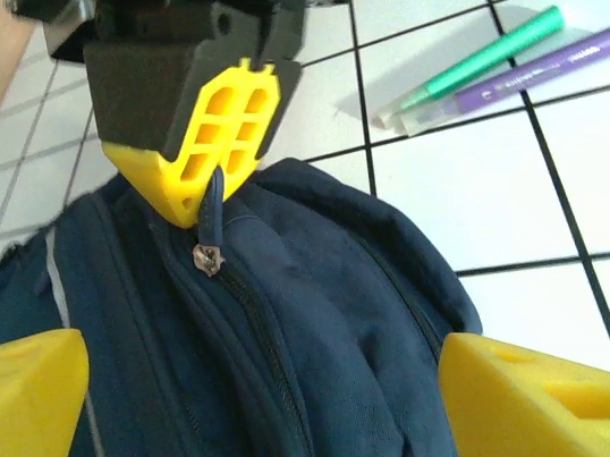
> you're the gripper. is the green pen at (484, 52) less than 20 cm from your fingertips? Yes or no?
no
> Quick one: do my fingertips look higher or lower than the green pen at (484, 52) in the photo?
lower
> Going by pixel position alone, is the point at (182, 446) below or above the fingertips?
below
